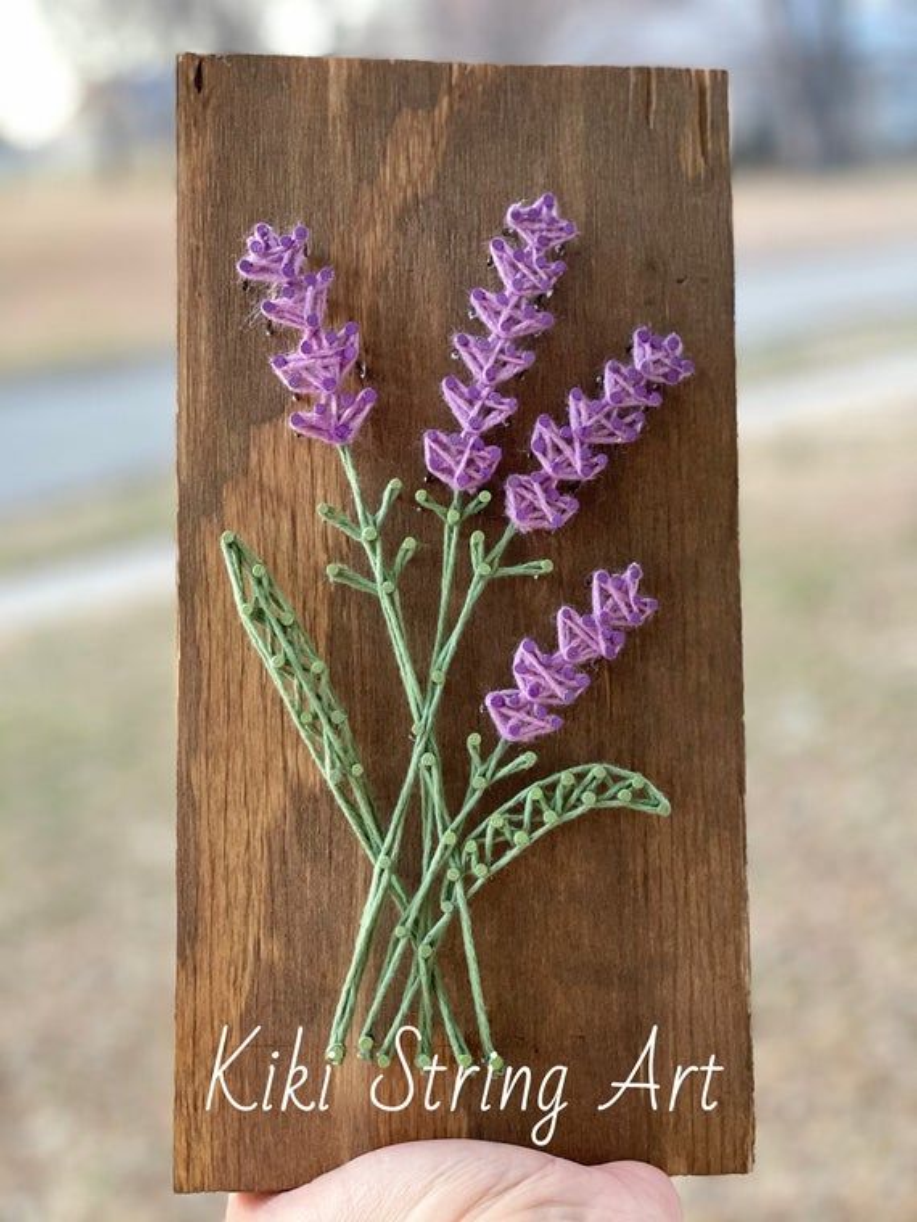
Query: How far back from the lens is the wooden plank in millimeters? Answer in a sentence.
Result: Measured from the camera, the wooden plank is 450mm away.
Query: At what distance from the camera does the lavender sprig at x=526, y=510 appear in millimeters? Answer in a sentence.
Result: From where the picture was taken, the lavender sprig at x=526, y=510 is about 438mm away.
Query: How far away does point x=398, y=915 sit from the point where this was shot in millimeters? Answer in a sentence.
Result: Point x=398, y=915 sits 444mm from the camera.
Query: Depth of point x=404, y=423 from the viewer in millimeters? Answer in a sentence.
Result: The range from the camera to point x=404, y=423 is 448mm.
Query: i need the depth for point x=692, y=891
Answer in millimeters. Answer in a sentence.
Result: Point x=692, y=891 has a depth from the camera of 450mm.
